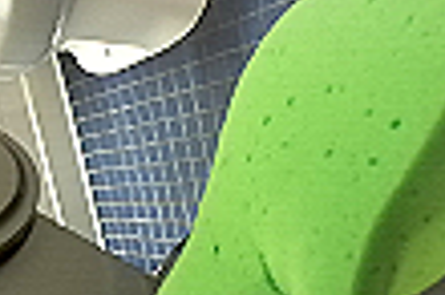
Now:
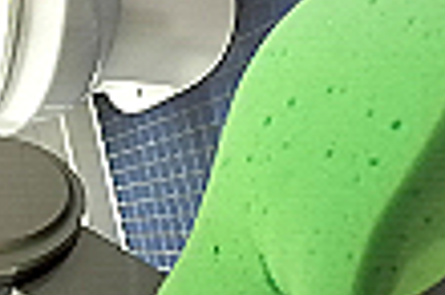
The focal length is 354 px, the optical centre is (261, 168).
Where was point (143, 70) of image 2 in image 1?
[109, 30]
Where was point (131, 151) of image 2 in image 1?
[101, 115]
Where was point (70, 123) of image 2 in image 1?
[32, 84]
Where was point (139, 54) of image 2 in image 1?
[106, 12]
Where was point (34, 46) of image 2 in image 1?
out of view
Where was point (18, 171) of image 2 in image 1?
out of view
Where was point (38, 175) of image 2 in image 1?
out of view
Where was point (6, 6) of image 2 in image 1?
out of view
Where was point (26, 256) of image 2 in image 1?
out of view
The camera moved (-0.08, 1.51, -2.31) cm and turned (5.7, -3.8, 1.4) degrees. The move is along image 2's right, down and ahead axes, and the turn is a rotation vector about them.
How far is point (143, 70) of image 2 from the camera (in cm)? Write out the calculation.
In image 1: (109, 30)
Lens distortion: small
Without the rotation = (109, 30) rotated by (-5.7, 3.8, -1.4) degrees = (138, 75)
Disparity in x = 138 − 143 = -5 px, too small to triangulate
Depth ≈ 71.7 cm
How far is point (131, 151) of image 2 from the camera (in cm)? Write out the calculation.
In image 1: (101, 115)
Lens distortion: small
Without the rotation = (101, 115) rotated by (-5.7, 3.8, -1.4) degrees = (129, 155)
Disparity in y = 155 − 151 = 4 px, too small to triangulate
Depth ≈ 107.6 cm
